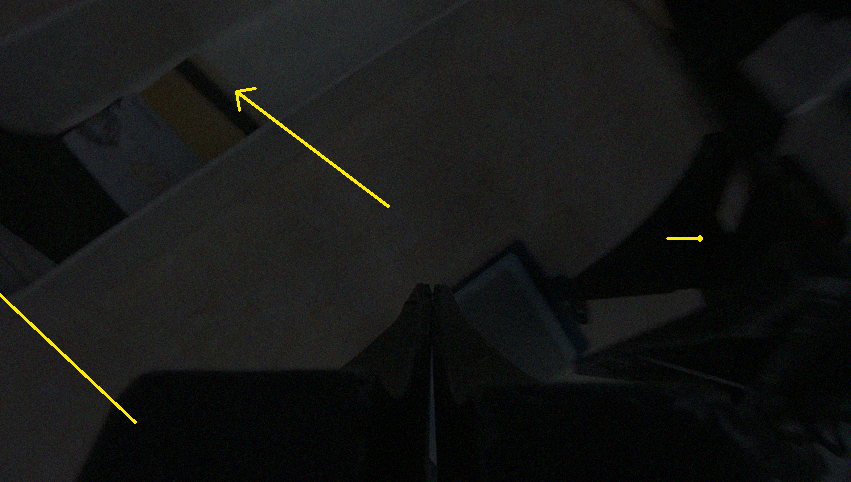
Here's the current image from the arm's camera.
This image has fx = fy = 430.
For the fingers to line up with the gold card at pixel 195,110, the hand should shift one hundred fifty-five millimetres to the left.
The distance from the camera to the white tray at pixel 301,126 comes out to two hundred fifty-two millimetres.
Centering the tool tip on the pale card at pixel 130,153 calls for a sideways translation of one hundred eighty-eight millimetres to the left.
